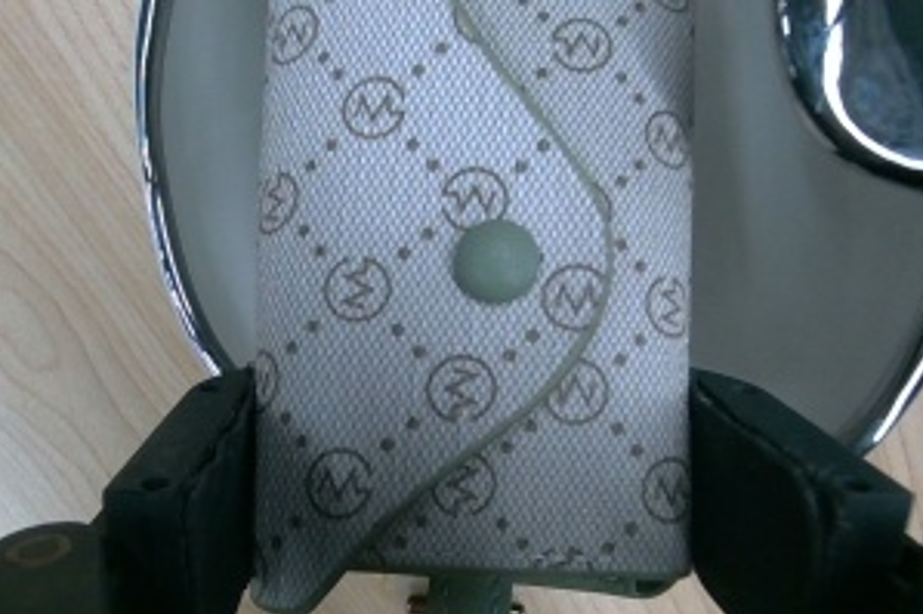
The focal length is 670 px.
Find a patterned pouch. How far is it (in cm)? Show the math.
Position in the image: (467, 294)
Edges: (260, 304), (686, 309)
Apparent span = sqrt((686 - 260)^2 + (309 - 304)^2) = 426 px
Real span: about 5.5 cm
Depth = focal length * real span / apparent span = 670 * 5.5 / 426 = 8.7 cm
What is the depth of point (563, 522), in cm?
8.6
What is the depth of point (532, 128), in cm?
8.5
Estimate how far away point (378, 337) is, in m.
0.09
